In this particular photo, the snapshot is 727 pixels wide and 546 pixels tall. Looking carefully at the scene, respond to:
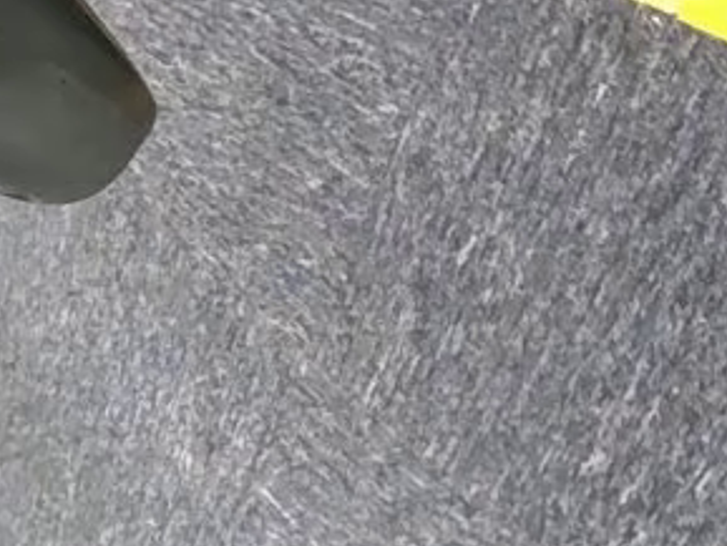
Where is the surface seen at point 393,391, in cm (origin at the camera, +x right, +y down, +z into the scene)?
(1.9, 8.7, 84.5)

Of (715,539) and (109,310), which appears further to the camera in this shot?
(109,310)

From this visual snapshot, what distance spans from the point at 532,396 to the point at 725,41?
239 mm

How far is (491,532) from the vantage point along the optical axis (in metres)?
0.78

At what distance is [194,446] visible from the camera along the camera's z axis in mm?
1036

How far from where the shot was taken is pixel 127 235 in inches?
42.86

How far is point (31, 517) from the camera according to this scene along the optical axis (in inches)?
50.95

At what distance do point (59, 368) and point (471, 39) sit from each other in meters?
0.66

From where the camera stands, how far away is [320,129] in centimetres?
87.7

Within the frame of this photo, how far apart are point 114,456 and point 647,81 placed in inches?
27.01

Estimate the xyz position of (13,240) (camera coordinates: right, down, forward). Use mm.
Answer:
(-407, -40, 1274)

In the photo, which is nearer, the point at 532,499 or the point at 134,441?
the point at 532,499

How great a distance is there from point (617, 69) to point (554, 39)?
4.7cm

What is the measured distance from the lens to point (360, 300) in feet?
2.82

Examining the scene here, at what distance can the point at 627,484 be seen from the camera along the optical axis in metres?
0.70

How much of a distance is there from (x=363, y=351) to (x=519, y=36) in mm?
256

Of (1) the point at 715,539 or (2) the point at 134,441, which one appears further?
(2) the point at 134,441

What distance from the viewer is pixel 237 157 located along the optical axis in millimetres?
949

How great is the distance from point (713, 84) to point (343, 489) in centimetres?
40.9

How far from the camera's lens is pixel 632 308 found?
0.70 metres

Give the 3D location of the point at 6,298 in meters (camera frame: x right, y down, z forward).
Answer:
(-0.426, 0.029, 1.301)
